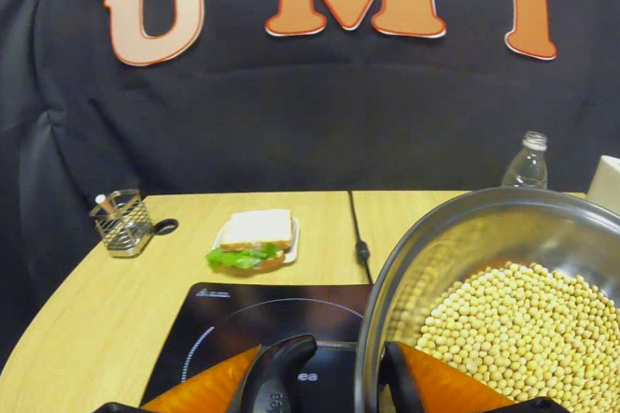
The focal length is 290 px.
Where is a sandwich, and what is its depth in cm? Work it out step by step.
Position in the image: (256, 243)
Opposite edges: (219, 239), (294, 239)
Apparent size = 294 - 219 = 75 px
Physical size ≈ 11.0 cm
Depth = focal length · physical size / apparent size = 290 · 11.0 / 75 = 42.5 cm
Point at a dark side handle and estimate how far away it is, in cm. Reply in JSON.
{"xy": [268, 409], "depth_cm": 8.4}
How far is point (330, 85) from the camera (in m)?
0.516
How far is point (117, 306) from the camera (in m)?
0.322
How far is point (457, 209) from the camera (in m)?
0.178
